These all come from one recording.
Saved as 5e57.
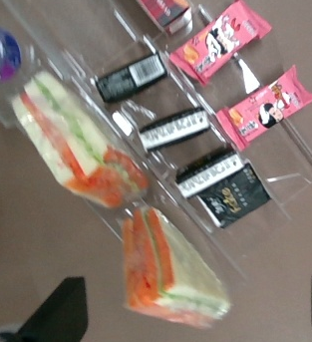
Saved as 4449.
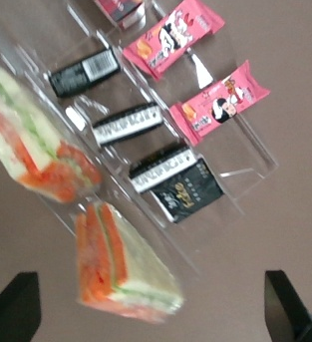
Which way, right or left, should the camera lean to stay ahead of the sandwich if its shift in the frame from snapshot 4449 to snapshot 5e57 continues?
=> right
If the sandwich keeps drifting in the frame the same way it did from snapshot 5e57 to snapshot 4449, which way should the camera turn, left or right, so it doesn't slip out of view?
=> left
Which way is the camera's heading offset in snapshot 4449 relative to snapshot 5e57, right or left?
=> right
